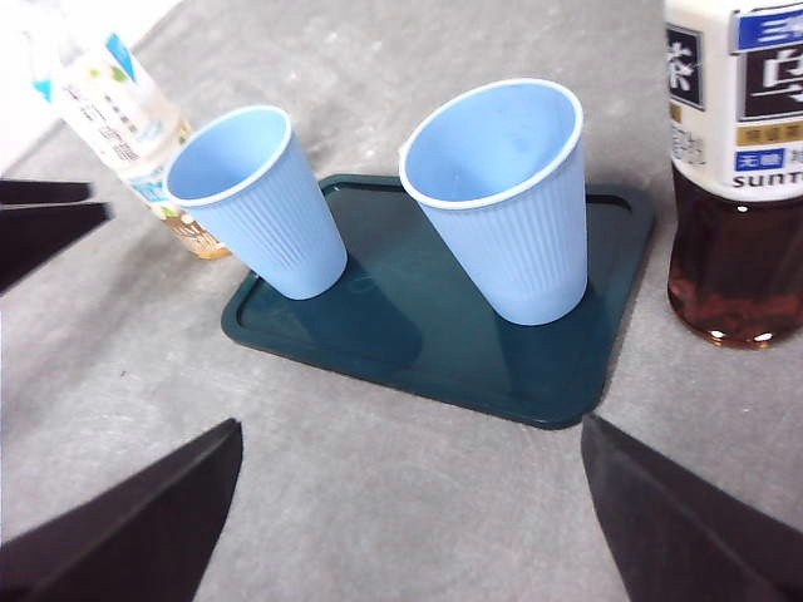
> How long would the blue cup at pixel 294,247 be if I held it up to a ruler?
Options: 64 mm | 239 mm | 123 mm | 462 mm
123 mm
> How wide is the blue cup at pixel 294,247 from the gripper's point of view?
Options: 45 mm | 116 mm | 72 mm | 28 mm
72 mm
